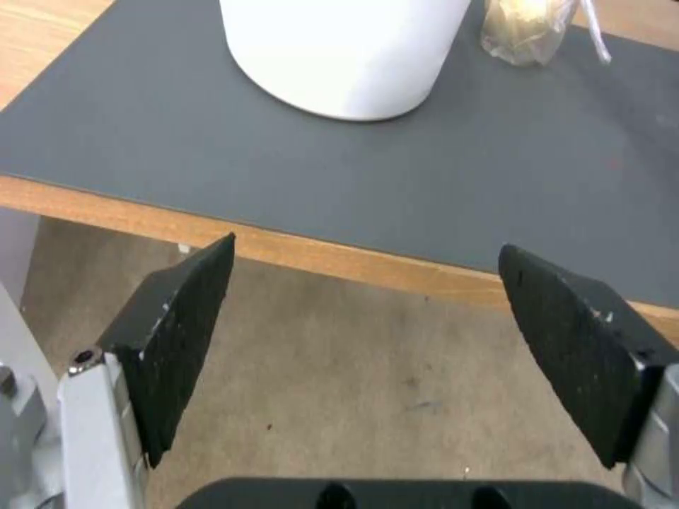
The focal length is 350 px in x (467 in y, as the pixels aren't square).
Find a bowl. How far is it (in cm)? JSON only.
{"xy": [346, 58], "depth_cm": 22.3}
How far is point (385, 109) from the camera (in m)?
0.26
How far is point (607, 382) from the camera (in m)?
0.08
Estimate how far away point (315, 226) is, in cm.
20.3
